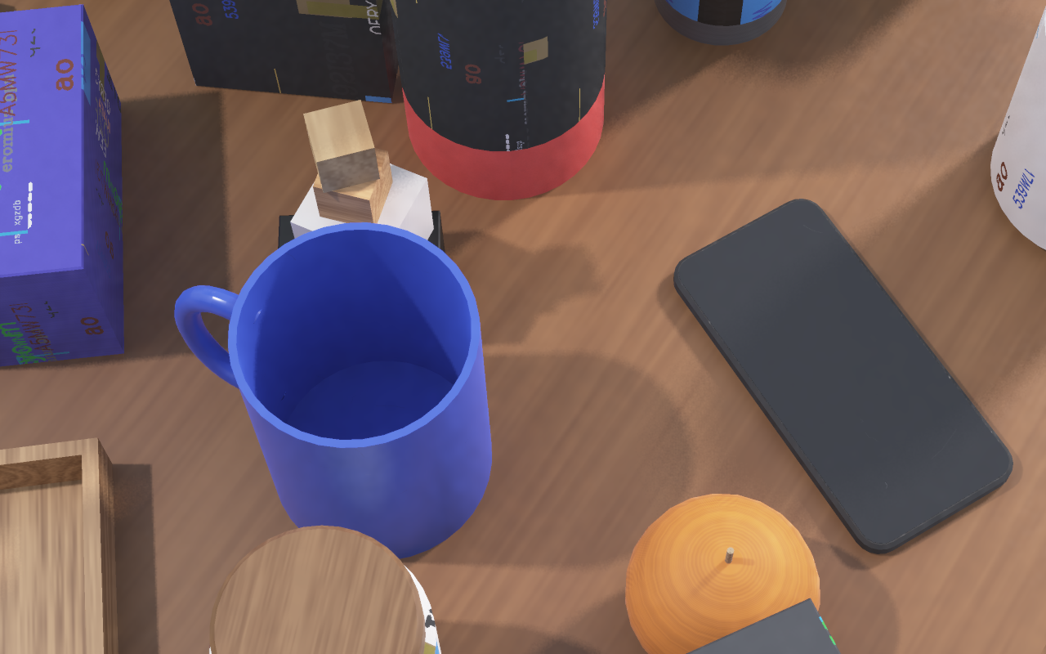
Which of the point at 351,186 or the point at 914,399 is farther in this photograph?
the point at 914,399

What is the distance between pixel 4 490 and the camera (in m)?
0.772

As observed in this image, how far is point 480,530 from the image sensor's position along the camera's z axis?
0.763 meters

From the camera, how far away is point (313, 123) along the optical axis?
27.84 inches

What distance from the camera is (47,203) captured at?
74.9 cm

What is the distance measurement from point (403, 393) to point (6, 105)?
0.198m

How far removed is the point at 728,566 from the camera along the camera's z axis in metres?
0.683

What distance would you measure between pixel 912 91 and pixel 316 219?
285 mm

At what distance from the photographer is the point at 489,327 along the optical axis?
0.804m

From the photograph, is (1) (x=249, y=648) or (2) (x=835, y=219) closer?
(1) (x=249, y=648)

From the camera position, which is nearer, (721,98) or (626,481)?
(626,481)

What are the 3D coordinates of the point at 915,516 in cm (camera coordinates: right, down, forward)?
(15.5, 7.5, 75.3)

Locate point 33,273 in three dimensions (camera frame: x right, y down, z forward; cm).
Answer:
(-18.9, -2.1, 73.5)

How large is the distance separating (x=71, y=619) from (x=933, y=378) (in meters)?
0.358

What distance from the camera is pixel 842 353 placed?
2.577ft

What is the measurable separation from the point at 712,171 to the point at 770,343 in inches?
3.59

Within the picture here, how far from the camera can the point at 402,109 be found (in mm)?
855
